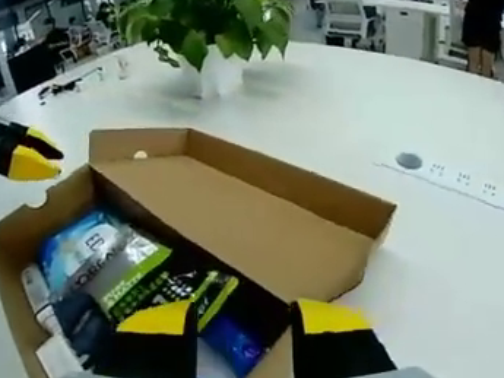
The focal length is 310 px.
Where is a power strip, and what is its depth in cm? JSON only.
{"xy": [447, 177], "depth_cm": 35.7}
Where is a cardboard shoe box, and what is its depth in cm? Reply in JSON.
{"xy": [294, 231], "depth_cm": 26.8}
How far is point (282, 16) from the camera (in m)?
0.63
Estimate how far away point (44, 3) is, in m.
4.81
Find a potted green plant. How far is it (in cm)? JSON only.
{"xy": [203, 21], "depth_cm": 54.6}
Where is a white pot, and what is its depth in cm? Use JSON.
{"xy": [219, 78], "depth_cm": 66.3}
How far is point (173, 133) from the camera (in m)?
0.42
